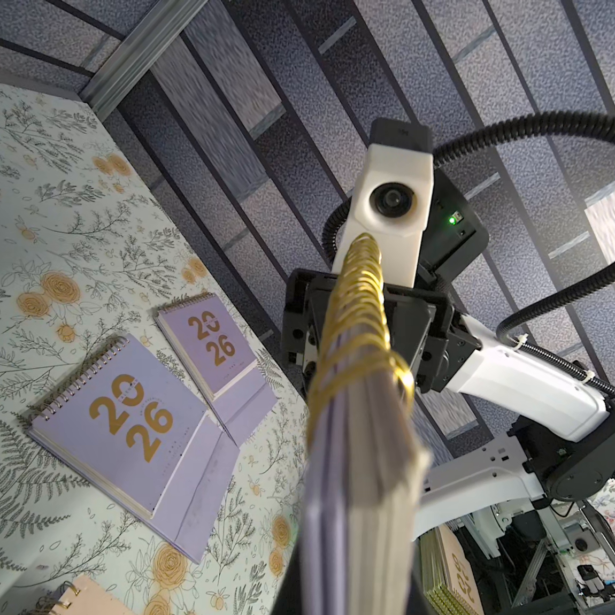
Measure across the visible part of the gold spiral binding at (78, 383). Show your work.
Real size ≈ 12.0 cm
Opposite edges: (43, 416), (127, 338)
Apparent size = √((127 - 43)² + (416 - 338)²) = 115 px
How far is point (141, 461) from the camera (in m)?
0.380
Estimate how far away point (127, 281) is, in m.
0.496
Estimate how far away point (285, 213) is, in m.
0.704
